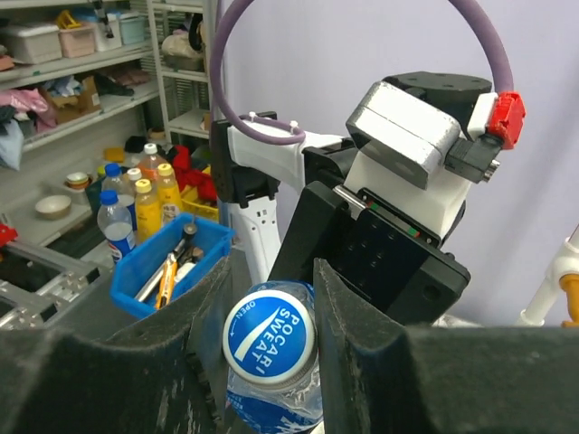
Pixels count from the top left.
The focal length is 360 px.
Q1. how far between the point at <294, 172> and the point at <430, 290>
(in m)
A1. Going straight from the point at <294, 172> to the point at <430, 290> covers 0.229 m.

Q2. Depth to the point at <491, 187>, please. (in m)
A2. The point at <491, 187> appears at a camera distance of 0.633 m.

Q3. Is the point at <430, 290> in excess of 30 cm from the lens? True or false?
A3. false

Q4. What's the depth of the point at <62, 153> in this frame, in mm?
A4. From the viewpoint of this photo, the point at <62, 153> is 2313 mm away.

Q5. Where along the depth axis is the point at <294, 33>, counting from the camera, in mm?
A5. Seen from the camera, the point at <294, 33> lies at a depth of 628 mm.

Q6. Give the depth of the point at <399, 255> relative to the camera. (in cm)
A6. From the lens, the point at <399, 255> is about 17.6 cm away.

